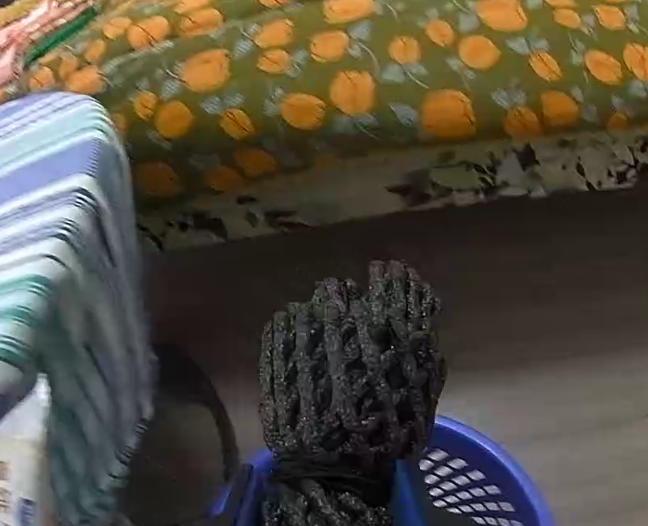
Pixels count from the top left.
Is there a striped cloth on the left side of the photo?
Yes, a striped cloth is visible on the left side.
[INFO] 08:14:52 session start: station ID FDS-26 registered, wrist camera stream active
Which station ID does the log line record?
The log line records the station ID FDS-26.
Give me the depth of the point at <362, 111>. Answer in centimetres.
44.8 cm
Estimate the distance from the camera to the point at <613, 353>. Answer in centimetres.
60.9 cm
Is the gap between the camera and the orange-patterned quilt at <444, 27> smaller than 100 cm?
yes
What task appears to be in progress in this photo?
A dark, braided-looking bundle appears to be in the process of being placed into or lifted out of a blue basket.
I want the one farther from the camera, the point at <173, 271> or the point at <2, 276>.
the point at <173, 271>
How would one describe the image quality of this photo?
The image is somewhat soft and lacks fine detail, although the main objects remain discernible.
